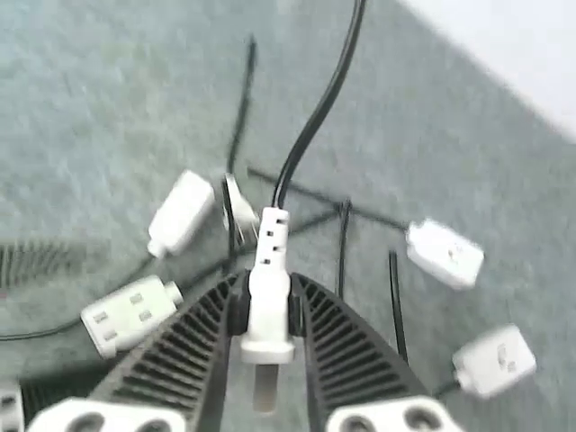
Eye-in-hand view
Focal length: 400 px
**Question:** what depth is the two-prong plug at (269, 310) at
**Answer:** I'd say 4.6 inches.

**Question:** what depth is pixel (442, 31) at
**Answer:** I'd say 14.9 inches.

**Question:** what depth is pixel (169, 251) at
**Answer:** I'd say 11.2 inches.

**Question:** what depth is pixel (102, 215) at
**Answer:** I'd say 11.2 inches.

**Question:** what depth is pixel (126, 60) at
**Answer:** I'd say 13.0 inches.

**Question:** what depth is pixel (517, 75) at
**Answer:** I'd say 14.2 inches.

